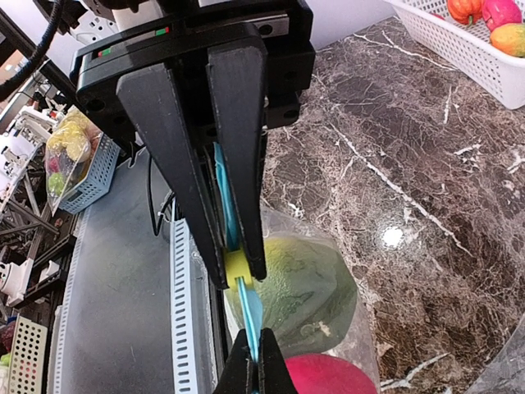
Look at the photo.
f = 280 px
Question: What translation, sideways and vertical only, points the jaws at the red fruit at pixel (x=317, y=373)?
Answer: To point right at the red fruit at pixel (x=317, y=373), I need to shift 2.9 centimeters right and 3.6 centimeters down.

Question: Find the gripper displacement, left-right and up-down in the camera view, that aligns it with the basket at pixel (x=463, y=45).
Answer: The end effector points straight at the basket at pixel (x=463, y=45) after shifting 27.7 centimeters right and 15.6 centimeters up.

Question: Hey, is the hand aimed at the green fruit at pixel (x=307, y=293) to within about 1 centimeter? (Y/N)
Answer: N

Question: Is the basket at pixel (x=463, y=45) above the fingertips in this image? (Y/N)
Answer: Y.

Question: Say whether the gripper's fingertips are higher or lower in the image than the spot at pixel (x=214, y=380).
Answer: The gripper's fingertips are higher in the image.

